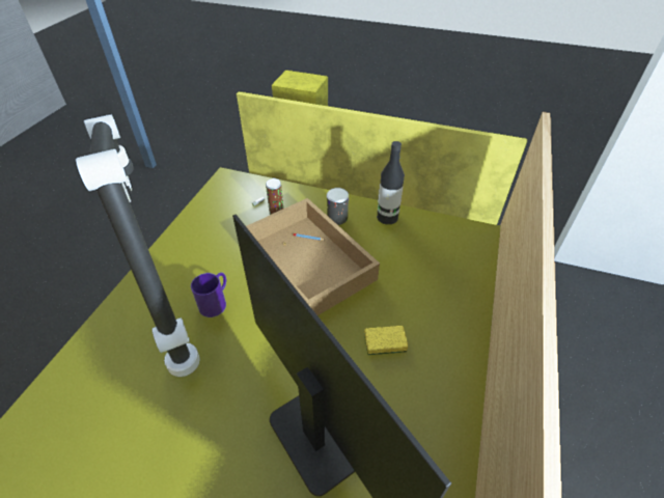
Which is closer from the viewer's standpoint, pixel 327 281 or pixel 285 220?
pixel 327 281

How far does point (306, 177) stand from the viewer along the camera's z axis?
1974 millimetres

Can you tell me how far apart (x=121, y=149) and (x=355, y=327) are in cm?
82.8

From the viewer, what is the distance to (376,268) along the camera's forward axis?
51.49 inches

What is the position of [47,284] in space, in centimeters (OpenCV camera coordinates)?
(-154.8, 19.5, 239.3)

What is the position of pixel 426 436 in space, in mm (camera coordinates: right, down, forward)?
(221, 436, 1024)

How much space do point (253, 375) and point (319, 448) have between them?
0.26 metres

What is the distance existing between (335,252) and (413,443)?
0.92 m

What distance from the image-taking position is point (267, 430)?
40.69 inches

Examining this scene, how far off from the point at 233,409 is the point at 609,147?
1.99 m

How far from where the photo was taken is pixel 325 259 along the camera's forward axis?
55.59 inches

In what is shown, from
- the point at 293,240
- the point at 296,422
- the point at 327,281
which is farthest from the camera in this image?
the point at 293,240

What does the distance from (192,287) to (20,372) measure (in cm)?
140.4

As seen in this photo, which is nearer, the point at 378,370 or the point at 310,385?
the point at 310,385

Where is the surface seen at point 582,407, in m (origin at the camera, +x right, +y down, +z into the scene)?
(1.089, 0.688, 1.913)

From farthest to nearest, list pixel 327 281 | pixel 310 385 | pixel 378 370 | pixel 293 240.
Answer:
pixel 293 240, pixel 327 281, pixel 378 370, pixel 310 385

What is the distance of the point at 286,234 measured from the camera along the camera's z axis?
149.3 cm

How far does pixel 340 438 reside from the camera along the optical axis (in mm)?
854

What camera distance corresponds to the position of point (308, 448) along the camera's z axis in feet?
3.26

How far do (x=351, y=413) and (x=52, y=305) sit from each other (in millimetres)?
2164

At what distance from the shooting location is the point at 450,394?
1095 millimetres

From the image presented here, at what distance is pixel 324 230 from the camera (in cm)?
148.8

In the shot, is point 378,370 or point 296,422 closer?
point 296,422
